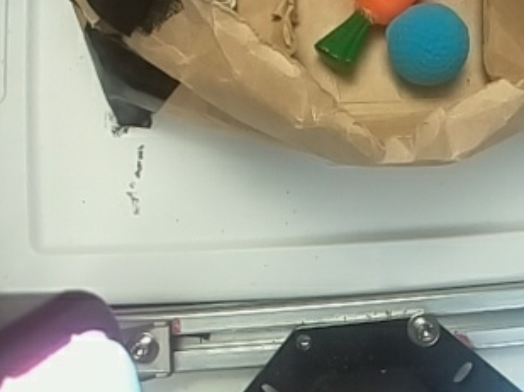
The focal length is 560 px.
Suppose the blue ball gets bumped leftward in the photo. Does that move it toward the centre?
yes
If a spotlight crossed the photo starting at the right edge, would it light the white lid after or before lighting the centre?
before
If the robot must leave behind whichever item appears nearer the top of the photo, which of the white lid or the blue ball does it take?
the white lid
Suppose the image is mirrored across its horizontal midline. Is the blue ball then right or left of centre?
right
